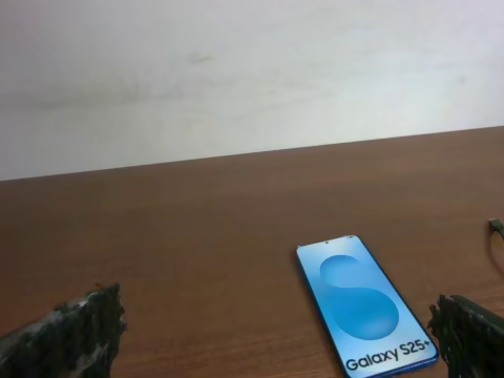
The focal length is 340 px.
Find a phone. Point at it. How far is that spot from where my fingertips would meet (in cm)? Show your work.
Where the fingertips would meet: pixel (282, 310), depth ≈ 9.5 cm
Phone: pixel (383, 344), depth ≈ 27.0 cm
Ahead = object depth - fingertip depth = 27.0 - 9.5 = 17.5 cm
Right of the fingertips ≈ 7.9 cm
Down from the fingertips ≈ 9.0 cm
Straight-line distance = √(ahead² + right² + down²) = √(17.5² + 7.9² + 9.0²) = 21.2 cm
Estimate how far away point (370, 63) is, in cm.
57.7
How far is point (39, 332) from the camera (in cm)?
6.5
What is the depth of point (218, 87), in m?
0.564
